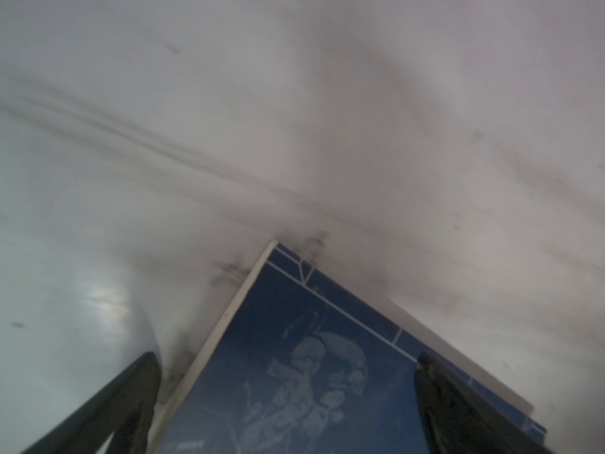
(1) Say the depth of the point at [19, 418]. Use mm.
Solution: About 81 mm from the camera.
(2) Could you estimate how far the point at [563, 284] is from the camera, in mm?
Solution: 143 mm.
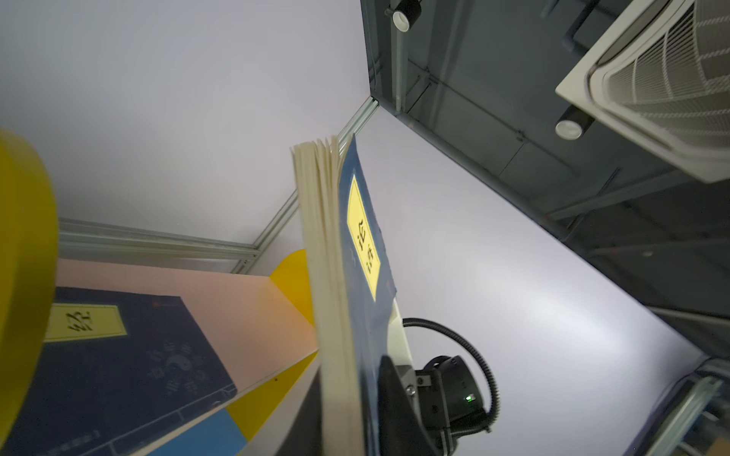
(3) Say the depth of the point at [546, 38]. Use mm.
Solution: About 2175 mm from the camera.
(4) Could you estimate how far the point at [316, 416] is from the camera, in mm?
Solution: 66 mm.
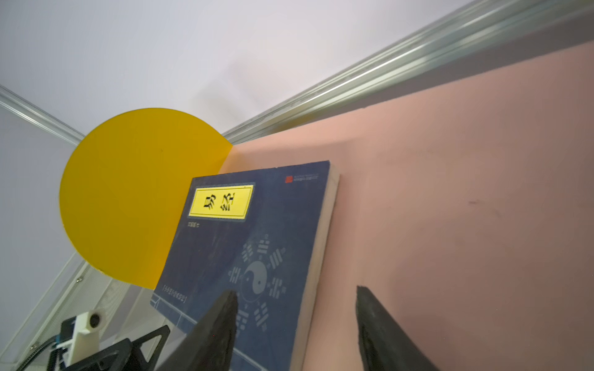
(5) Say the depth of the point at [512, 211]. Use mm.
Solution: About 95 mm from the camera.
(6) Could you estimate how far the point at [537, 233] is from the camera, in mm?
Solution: 88 mm.
